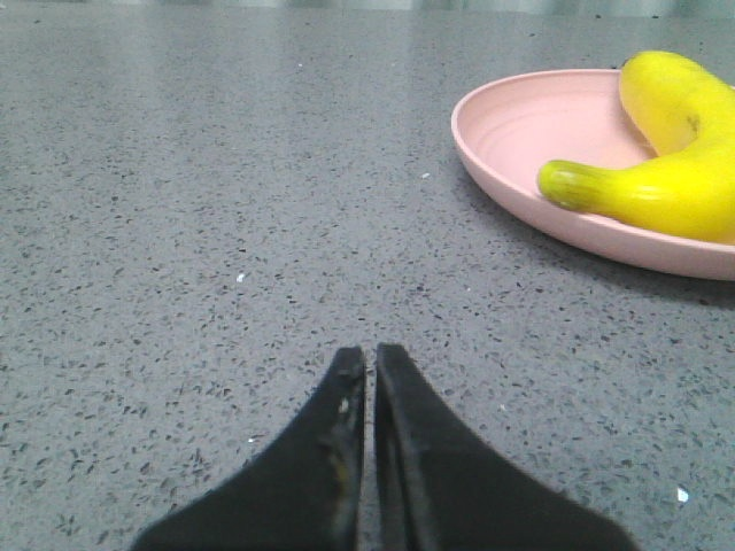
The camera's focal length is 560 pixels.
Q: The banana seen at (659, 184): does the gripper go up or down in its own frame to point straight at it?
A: In gripper coordinates, pointing straight at the banana seen at (659, 184) requires the gripper to move up.
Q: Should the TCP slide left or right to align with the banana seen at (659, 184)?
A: The answer is right.
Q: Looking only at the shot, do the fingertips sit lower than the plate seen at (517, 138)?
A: Yes.
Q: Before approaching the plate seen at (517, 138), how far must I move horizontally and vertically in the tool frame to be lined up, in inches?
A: To center the plate seen at (517, 138) on the tool axis, the gripper moves 3.4 inches to the right and 0.8 inches up.
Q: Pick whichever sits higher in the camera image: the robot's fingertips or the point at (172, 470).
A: The robot's fingertips are higher in the camera image.
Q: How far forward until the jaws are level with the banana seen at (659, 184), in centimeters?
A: Close to 9.8 centimeters.
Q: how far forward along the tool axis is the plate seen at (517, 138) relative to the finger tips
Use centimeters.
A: 21.6 centimeters forward.
